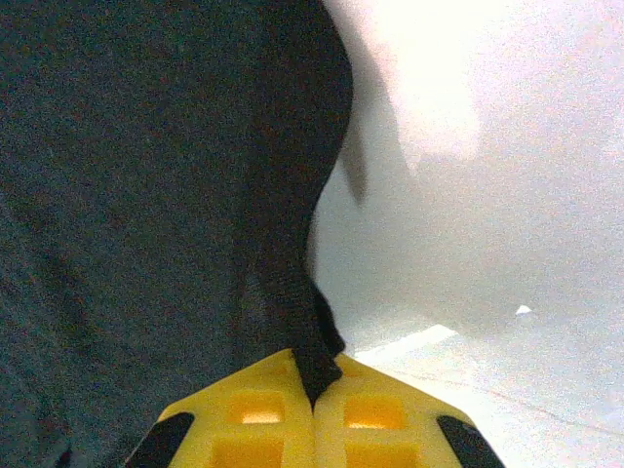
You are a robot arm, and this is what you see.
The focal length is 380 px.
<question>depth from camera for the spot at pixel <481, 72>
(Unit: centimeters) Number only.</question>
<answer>7.5</answer>
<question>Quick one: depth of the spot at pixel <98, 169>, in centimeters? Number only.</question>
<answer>13.0</answer>
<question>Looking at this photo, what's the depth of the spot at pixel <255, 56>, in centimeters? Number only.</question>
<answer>9.0</answer>
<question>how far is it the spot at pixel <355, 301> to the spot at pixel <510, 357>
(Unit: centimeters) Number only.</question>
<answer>4.1</answer>
